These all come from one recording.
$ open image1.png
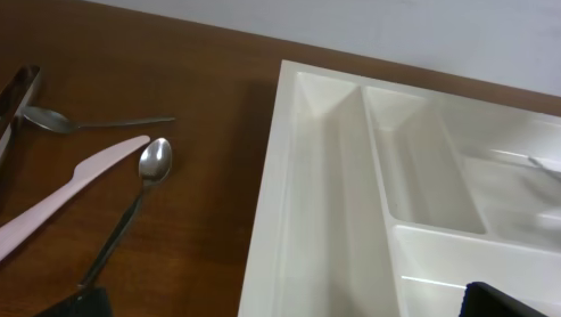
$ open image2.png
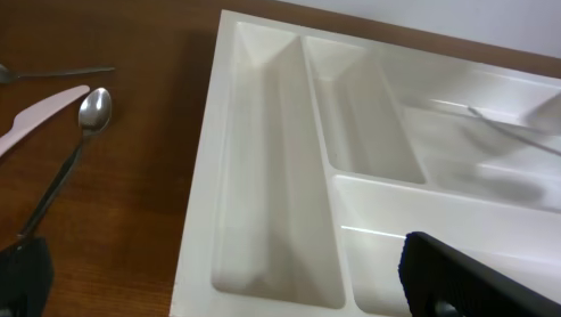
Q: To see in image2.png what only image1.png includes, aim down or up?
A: up
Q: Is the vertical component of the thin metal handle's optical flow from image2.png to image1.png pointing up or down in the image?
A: down
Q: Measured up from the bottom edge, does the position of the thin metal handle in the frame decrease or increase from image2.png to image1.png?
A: decrease
